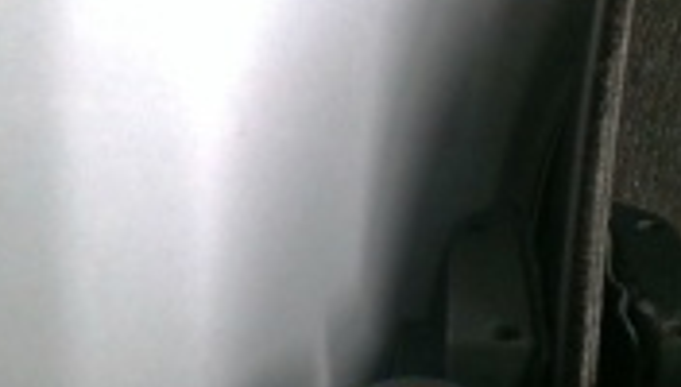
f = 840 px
(1) Please report the distance between the lens and the spot at (601, 172). No need to be exact.
Solution: 3 inches
(2) Is the spot at (152, 87) less than 4.9 inches from the camera? (Y/N)
Solution: Y
(3) Tell me the distance from the camera to the spot at (388, 172). No need to be exact.
Solution: 4 inches
(4) What's the depth of the spot at (299, 160) in this frame? No need to be exact.
Solution: 3 inches
(5) Of the spot at (481, 125) and the spot at (640, 288), which sits deeper in the scene?
Solution: The spot at (481, 125)
(6) Give me the depth of the spot at (392, 361). No need to be exact.
Solution: 3 inches
